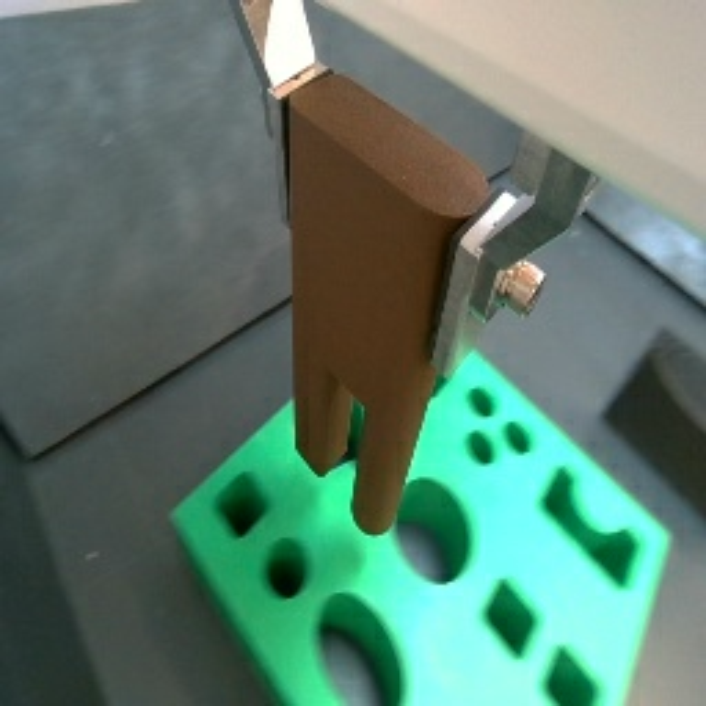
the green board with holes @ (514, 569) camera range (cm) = 26
